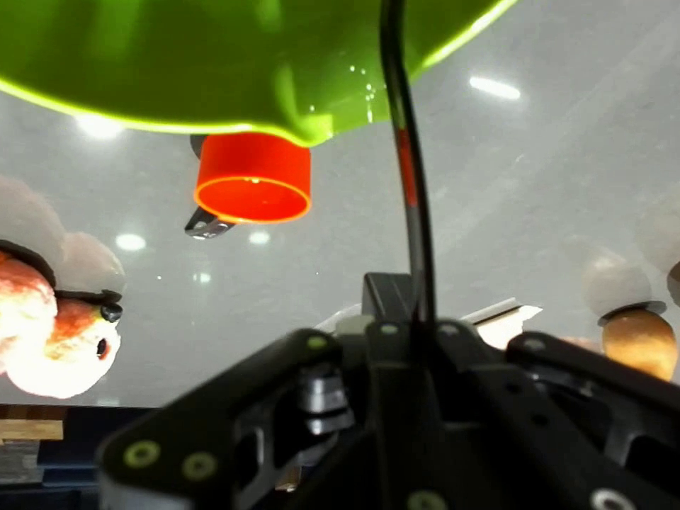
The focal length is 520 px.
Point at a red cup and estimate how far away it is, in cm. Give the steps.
Position in the image: (256, 176)
Edge pixels: (197, 178), (310, 178)
Apparent size = 310 - 197 = 113 px
Physical size ≈ 5.8 cm
Distance from the camera = focal length * physical size / apparent size = 520 * 5.8 / 113 = 26.7 cm
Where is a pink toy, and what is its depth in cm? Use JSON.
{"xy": [13, 311], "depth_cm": 35.3}
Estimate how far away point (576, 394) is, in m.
0.11
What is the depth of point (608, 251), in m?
0.44
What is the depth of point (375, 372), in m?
0.10
